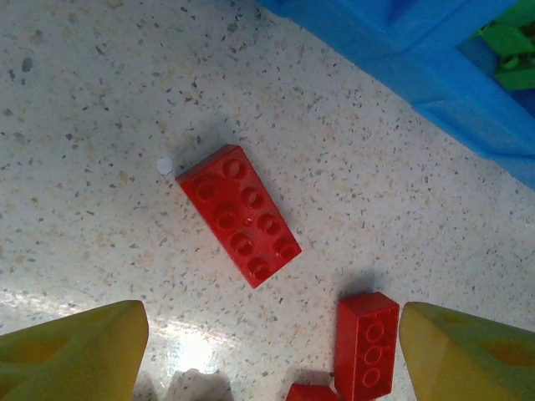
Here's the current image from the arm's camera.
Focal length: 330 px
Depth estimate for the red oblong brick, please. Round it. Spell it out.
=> Fifteen centimetres
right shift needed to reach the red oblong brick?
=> No
